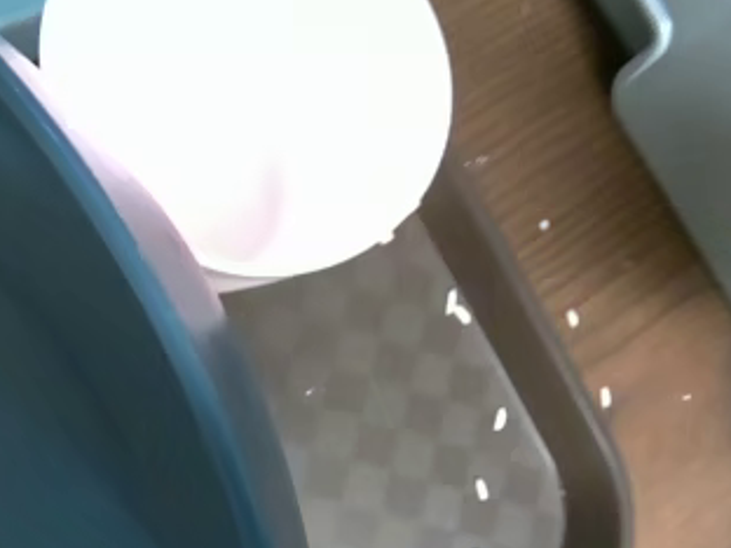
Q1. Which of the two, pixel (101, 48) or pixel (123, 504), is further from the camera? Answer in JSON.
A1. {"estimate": "pixel (101, 48)"}

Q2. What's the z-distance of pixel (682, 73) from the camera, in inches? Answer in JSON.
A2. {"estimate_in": 9.7}

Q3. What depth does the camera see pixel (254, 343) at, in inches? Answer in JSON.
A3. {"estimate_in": 8.4}

